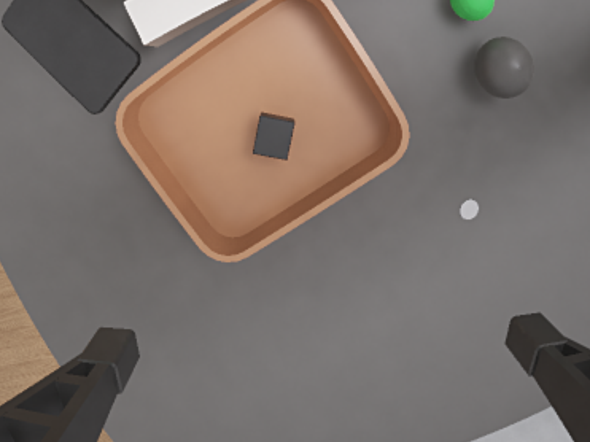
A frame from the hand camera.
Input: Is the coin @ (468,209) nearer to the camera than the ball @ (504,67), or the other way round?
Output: The ball.
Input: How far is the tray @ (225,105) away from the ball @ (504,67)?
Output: 249 mm.
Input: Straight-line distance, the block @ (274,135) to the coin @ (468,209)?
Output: 212 mm.
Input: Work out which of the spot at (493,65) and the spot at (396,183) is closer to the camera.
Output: The spot at (493,65).
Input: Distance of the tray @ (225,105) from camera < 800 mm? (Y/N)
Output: Y.
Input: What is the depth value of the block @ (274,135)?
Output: 359 mm.
